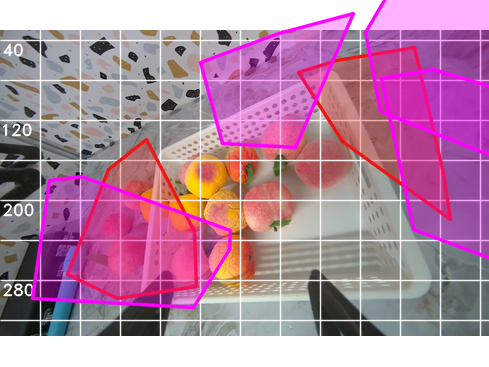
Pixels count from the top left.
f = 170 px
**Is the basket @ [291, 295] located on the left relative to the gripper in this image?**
no

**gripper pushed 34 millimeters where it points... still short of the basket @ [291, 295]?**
yes

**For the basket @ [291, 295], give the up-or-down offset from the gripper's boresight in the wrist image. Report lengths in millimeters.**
A correction of 90 millimeters down.

